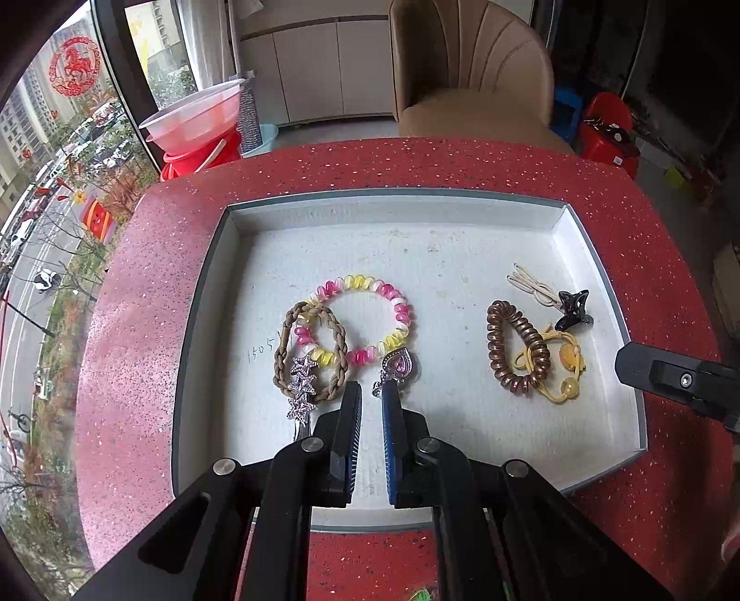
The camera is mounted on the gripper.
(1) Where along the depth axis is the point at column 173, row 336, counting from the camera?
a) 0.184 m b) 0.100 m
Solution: a)
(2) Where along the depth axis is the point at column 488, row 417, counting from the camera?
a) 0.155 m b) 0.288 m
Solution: a)
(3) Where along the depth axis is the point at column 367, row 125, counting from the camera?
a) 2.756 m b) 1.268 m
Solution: b)
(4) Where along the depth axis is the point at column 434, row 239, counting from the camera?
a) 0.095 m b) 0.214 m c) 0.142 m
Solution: b)
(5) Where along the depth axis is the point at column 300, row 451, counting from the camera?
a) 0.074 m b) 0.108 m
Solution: a)
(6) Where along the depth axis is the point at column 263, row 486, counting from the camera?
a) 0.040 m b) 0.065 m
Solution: b)
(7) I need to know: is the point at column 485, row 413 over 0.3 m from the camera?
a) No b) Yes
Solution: a)
